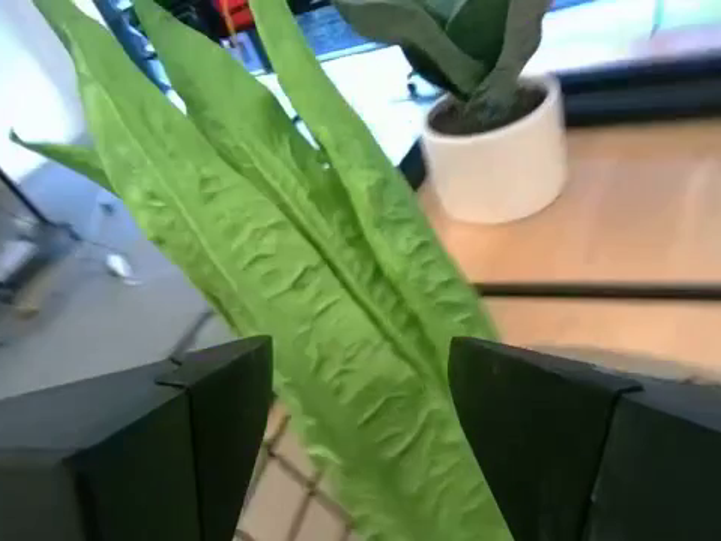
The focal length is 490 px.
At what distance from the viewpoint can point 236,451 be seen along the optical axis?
7.4cm

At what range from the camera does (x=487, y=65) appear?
12.05 inches

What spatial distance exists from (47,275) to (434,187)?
123.42 inches

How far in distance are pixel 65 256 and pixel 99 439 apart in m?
3.462

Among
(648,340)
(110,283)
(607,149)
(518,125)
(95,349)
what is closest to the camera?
(648,340)

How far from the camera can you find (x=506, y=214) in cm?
35.6

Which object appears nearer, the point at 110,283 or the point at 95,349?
the point at 95,349

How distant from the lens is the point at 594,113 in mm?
404

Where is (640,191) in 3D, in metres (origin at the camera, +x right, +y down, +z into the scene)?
(0.186, -0.053, 0.339)

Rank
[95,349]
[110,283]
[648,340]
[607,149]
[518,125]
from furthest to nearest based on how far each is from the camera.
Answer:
[110,283] → [95,349] → [607,149] → [518,125] → [648,340]

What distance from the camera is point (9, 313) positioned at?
8.517 feet

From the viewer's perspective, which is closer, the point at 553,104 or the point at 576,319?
the point at 576,319

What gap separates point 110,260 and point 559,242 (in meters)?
2.825

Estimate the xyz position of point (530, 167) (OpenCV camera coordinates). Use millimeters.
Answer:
(114, -69, 338)

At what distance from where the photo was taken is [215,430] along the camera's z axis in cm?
6.6

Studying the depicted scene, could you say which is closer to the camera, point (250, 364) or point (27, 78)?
point (250, 364)

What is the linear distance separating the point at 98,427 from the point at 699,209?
1.162 feet

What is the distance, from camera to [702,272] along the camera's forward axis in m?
0.276

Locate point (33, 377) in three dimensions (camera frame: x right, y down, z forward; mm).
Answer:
(-1476, 485, 2058)

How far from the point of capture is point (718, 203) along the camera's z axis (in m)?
0.308

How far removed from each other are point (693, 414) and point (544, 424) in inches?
0.90

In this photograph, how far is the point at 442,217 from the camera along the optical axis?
394 millimetres
